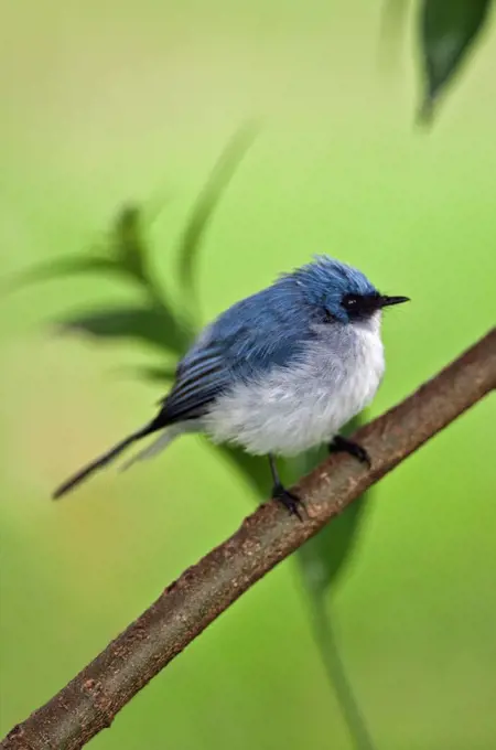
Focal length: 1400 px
The photo places the blurred green leaf at column 209, row 207 at a depth of 344 millimeters.
Comparing the bird at column 275, row 371 and pixel column 146, row 630, the more distant object is the bird at column 275, row 371.
Of the two, pixel column 320, row 381 and pixel column 468, row 590, the farther is pixel column 468, row 590.
